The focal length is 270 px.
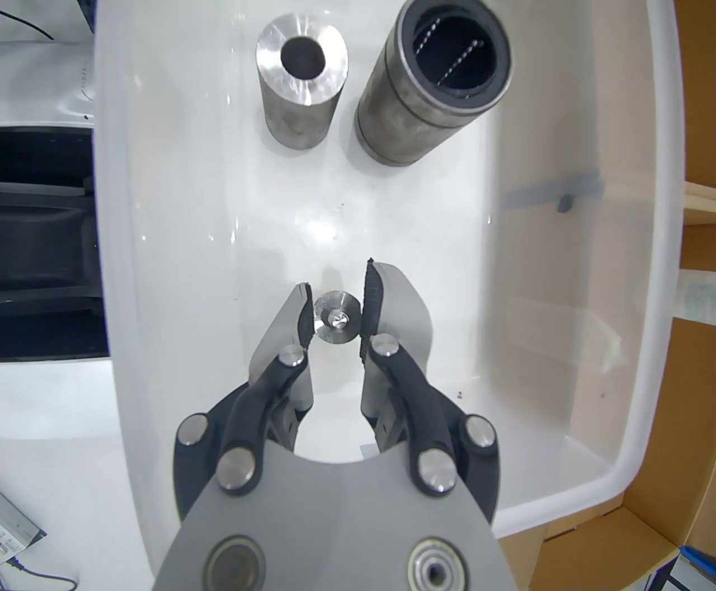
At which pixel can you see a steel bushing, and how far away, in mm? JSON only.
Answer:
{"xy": [303, 90], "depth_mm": 107}

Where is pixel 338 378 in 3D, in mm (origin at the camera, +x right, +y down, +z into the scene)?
(-6, 62, 182)

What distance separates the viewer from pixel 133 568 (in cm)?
41.2

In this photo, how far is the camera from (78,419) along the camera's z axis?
37.3 cm

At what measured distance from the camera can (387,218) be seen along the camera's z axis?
17.2 cm

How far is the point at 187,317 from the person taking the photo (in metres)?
0.153

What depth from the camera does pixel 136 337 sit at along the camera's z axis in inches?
2.72

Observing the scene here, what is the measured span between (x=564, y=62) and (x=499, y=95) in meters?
0.069

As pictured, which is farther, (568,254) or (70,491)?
(70,491)

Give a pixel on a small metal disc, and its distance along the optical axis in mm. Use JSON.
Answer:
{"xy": [337, 323], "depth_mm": 124}

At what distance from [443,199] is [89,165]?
0.534 metres

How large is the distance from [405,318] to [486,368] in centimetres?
13.2

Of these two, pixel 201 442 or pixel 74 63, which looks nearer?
pixel 201 442

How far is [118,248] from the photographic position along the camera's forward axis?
0.064 m

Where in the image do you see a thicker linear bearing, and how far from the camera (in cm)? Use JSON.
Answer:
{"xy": [430, 83], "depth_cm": 9.6}

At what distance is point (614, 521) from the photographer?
0.829 ft

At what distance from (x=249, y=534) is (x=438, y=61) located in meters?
0.180

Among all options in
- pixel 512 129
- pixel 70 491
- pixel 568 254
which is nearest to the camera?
pixel 568 254

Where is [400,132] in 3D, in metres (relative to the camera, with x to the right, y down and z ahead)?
(0.025, -0.073, 0.124)

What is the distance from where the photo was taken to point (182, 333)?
6.05 inches
